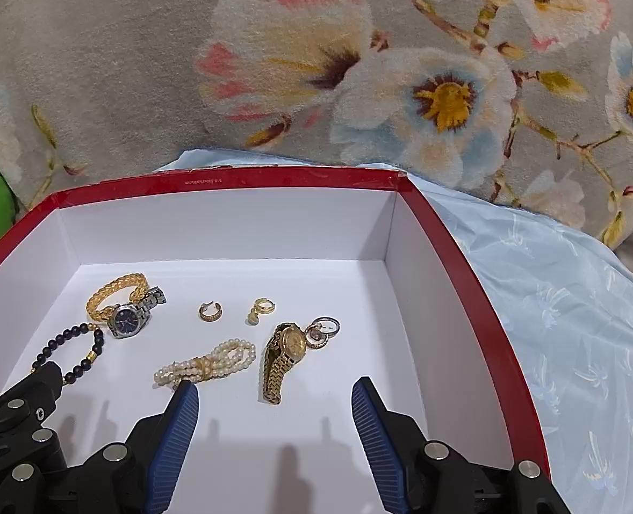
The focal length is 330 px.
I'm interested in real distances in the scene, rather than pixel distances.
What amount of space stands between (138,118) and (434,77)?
324mm

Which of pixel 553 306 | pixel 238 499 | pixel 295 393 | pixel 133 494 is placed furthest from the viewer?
pixel 553 306

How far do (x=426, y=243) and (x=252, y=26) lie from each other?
256 mm

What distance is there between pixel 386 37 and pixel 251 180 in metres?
0.201

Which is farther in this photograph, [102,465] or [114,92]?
[114,92]

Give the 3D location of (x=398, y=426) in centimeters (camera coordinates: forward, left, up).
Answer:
(8.2, -2.4, -4.6)

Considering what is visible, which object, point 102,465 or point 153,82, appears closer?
point 102,465

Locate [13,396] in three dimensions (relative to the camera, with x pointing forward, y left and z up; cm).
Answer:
(7.5, 10.9, -4.7)

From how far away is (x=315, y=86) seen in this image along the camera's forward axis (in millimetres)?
313

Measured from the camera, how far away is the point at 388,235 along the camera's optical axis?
291 millimetres

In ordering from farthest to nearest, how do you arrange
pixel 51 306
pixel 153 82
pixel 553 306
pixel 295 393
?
1. pixel 153 82
2. pixel 553 306
3. pixel 51 306
4. pixel 295 393

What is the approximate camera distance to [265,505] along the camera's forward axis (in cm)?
13.4

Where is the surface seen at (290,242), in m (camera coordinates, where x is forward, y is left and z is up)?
(0.299, 0.023, 0.013)

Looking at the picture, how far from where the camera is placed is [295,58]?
29.0 centimetres

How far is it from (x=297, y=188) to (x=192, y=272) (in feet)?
0.391

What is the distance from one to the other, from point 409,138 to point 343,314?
8.66 inches

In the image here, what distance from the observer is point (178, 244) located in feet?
0.959

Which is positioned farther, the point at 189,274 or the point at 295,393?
the point at 189,274

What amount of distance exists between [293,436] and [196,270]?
17.9 cm

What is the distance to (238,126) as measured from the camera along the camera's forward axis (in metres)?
0.341

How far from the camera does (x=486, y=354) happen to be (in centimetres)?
13.1

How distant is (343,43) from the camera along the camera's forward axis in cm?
27.9

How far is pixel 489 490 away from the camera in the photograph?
0.193ft
